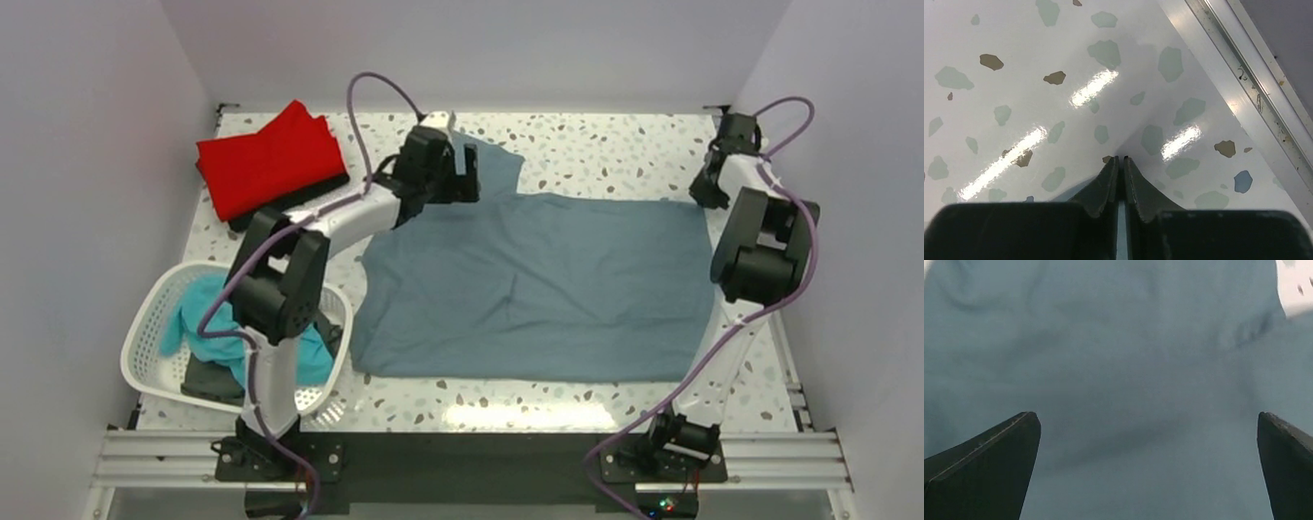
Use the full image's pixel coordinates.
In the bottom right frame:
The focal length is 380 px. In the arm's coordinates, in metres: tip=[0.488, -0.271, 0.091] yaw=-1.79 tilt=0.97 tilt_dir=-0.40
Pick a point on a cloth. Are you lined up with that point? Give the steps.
Cloth: at (1121, 315)
Where the gripper would land if it went straight down: (1118, 412)
Offset right in the picture ≈ 0.001 m
Offset up in the picture ≈ 0.057 m
Picture right, in the arm's axes = (cos(yaw), sin(yaw)) = (cos(-1.79), sin(-1.79)) = (-0.217, -0.976)
Picture up, in the arm's axes = (-sin(yaw), cos(yaw)) = (0.976, -0.217)
Move = offset right × picture right + offset up × picture up = 0.001 × (-0.217, -0.976) + 0.057 × (0.976, -0.217) = (0.055, -0.013) m
New position = tip + move = (0.488, -0.271) + (0.055, -0.013) = (0.543, -0.284) m
Distance to move = √(0.055² + (-0.013)²) = 0.057 m
Lined up (within 0.02 m)? 0.057 ≥ 0.02, so no
